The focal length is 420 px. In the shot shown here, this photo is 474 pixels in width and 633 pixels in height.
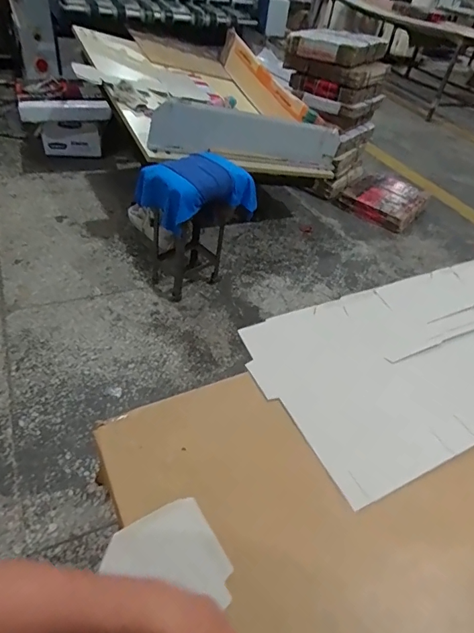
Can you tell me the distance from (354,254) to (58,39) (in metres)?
1.981

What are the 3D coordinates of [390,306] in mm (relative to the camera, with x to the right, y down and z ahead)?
(326, -21, 894)

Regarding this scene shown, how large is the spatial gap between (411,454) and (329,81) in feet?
7.396

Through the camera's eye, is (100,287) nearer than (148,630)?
No

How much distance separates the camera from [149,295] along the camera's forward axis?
5.866 ft

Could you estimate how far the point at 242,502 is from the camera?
1.961 ft

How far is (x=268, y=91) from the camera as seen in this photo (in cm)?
225.2

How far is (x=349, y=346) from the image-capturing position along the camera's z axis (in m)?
0.807

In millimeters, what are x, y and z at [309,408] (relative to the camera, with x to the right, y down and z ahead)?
(120, 151, 696)

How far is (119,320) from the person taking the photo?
166.8 cm

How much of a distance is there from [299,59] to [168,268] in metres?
1.440

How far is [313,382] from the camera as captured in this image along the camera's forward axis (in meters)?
0.736

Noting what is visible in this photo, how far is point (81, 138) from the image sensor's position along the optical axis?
2.454 metres

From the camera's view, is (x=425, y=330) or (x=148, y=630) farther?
(x=425, y=330)

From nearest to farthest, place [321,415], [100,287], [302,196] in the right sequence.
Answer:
1. [321,415]
2. [100,287]
3. [302,196]

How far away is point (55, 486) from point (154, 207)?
1014mm

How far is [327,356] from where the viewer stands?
0.779 m

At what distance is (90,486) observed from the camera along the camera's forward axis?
1201 millimetres

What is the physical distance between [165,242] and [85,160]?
129.3 cm

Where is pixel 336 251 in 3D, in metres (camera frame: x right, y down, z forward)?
(0.533, -0.349, 2.269)

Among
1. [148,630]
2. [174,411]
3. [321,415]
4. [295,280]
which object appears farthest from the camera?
[295,280]

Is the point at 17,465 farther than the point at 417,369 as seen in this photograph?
Yes

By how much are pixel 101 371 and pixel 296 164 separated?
1433 millimetres
